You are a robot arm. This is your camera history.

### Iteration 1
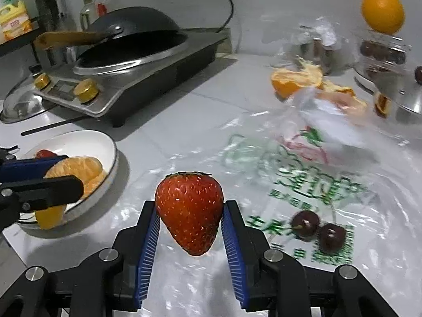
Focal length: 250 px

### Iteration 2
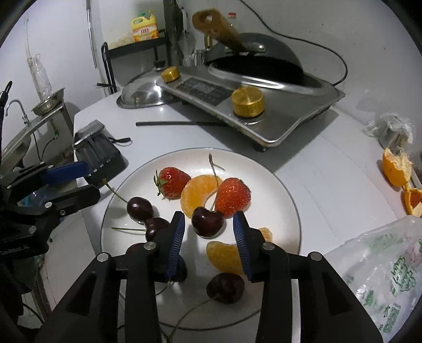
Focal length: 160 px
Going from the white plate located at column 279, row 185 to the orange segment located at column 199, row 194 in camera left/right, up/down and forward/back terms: 0.08 metres to the left, 0.01 metres down and 0.01 metres forward.
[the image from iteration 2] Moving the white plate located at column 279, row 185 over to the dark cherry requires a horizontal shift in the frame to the left.
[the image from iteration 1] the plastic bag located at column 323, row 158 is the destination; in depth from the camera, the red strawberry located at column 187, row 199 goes farther
